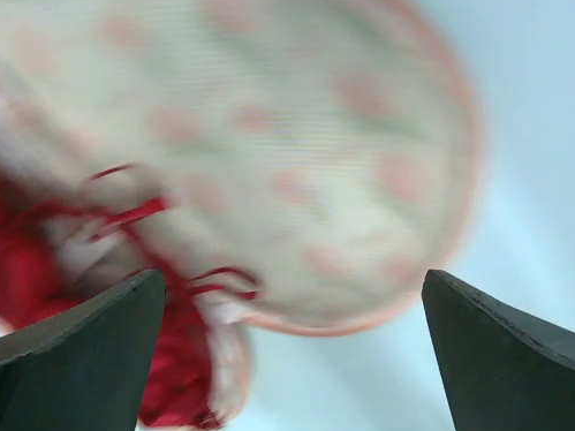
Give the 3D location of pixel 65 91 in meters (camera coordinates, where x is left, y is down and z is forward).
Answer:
(0.131, -0.073, 0.266)

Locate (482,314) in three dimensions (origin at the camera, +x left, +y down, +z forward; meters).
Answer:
(-0.045, 0.023, 0.103)

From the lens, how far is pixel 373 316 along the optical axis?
0.283m

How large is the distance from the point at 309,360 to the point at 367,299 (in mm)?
74

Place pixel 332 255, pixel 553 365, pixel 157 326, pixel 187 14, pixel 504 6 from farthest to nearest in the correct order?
pixel 332 255 → pixel 187 14 → pixel 504 6 → pixel 157 326 → pixel 553 365

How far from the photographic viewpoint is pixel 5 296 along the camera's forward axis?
0.306m

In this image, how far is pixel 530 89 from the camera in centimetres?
20.6

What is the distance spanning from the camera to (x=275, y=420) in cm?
36.4

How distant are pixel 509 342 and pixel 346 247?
18.2 centimetres

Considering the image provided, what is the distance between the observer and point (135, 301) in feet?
0.407

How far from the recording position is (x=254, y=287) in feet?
0.971

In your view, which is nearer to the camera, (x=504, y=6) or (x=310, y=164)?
(x=504, y=6)

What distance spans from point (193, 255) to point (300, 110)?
4.47 inches

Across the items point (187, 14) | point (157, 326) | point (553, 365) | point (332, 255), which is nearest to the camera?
point (553, 365)

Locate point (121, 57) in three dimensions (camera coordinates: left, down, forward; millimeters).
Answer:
(92, -88, 252)

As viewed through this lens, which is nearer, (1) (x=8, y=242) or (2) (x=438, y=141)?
(2) (x=438, y=141)

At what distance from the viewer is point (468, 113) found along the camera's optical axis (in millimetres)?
217

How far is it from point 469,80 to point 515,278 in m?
0.116

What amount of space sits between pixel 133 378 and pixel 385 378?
0.232 m

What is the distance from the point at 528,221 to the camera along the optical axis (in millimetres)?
235

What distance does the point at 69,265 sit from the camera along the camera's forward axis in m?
0.297

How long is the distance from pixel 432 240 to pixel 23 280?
0.853 ft

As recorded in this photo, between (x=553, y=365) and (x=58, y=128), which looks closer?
(x=553, y=365)
